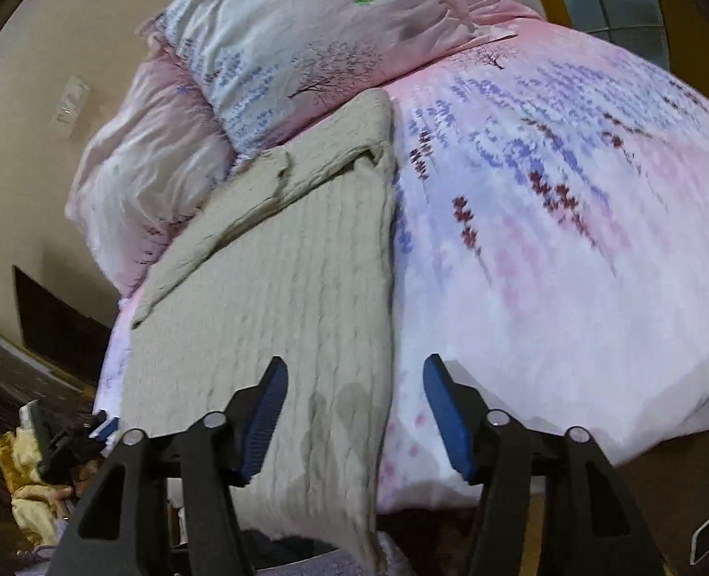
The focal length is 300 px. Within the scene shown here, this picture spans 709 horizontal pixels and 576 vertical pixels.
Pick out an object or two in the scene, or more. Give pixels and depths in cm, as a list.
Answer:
- bed cover [549,246]: 11.8 cm
- garment [281,285]: 20.9 cm

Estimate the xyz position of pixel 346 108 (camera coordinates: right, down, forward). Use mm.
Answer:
(-9, -207, 295)

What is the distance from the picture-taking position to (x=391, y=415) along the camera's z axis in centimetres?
12.4

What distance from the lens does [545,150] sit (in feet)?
0.463

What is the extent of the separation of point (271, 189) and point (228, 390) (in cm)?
19.7

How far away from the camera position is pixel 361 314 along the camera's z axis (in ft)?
0.499

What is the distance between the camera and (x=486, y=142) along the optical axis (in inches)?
6.70

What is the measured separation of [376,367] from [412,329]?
1.00 inches

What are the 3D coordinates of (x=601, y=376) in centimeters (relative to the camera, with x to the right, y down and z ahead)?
(9.5, 3.4, 8.0)

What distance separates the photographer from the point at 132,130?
0.361 m

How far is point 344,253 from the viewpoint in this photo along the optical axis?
0.601 ft

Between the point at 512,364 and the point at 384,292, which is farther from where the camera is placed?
the point at 384,292

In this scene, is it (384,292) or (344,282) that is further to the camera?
(344,282)

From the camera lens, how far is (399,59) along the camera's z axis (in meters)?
0.295

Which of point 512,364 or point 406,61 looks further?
point 406,61

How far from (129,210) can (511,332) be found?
2.061 ft

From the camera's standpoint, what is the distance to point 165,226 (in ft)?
1.623

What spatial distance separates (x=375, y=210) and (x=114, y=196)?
0.556 m
